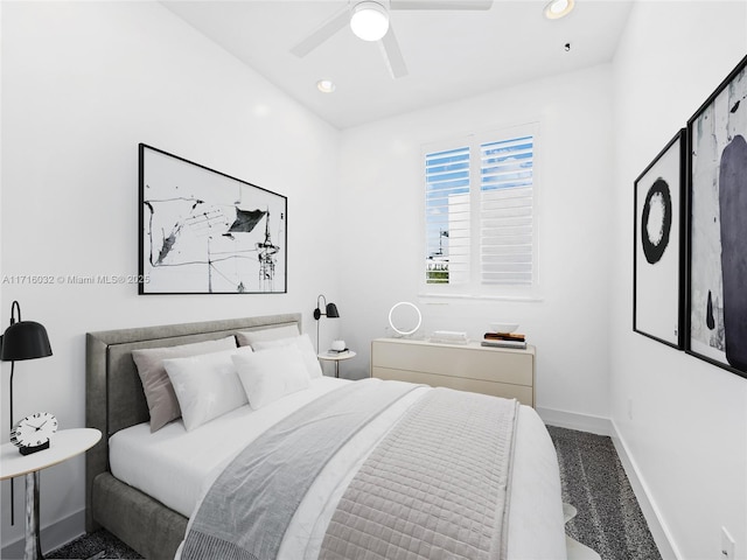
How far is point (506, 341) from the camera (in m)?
3.008
